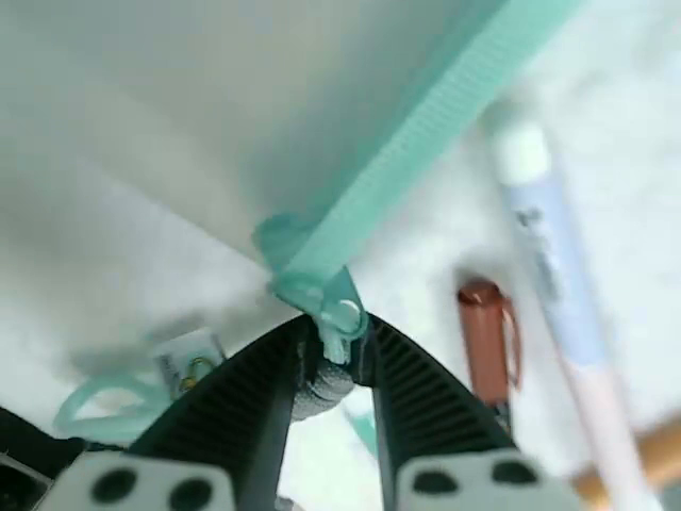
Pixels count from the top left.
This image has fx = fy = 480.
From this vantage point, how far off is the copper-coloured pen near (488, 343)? 5.4 in
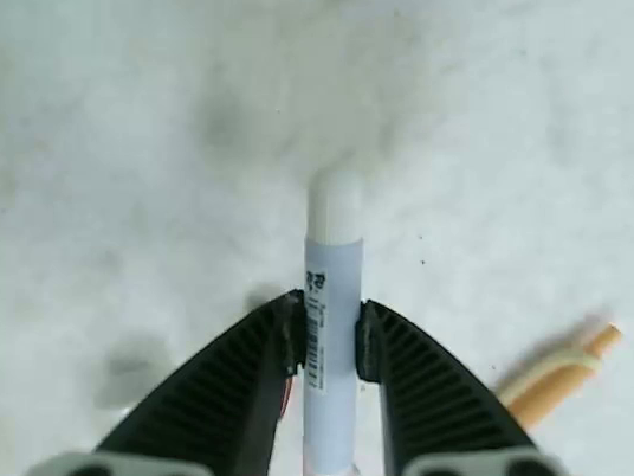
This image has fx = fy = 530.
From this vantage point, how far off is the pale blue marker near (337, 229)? 5.1 in
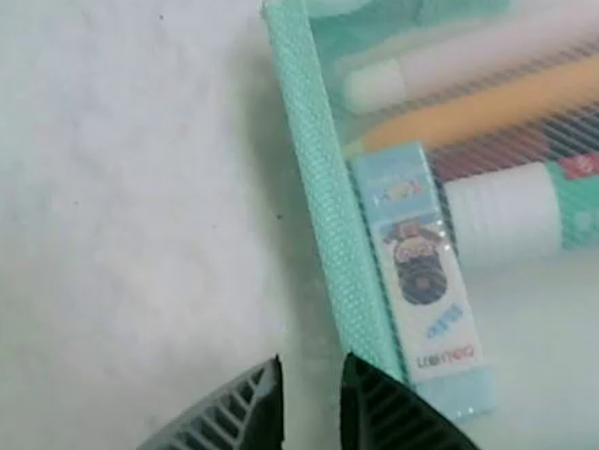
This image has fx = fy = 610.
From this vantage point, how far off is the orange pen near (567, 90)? 5.7 in
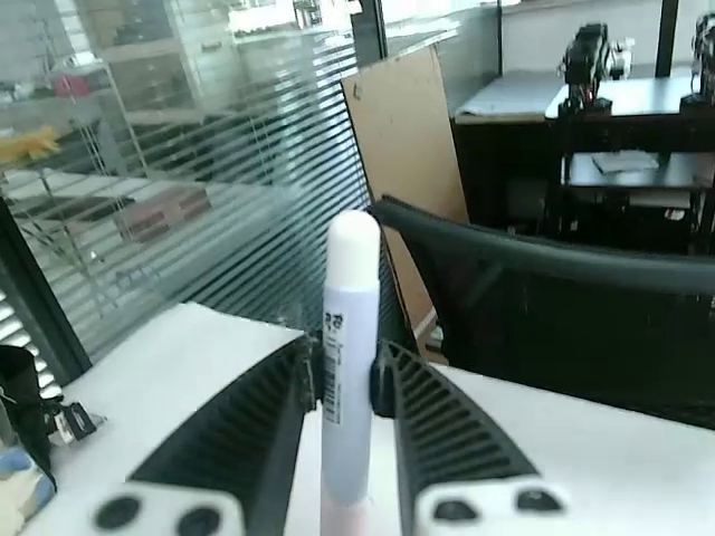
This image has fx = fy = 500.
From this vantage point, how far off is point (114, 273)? 32.9 in
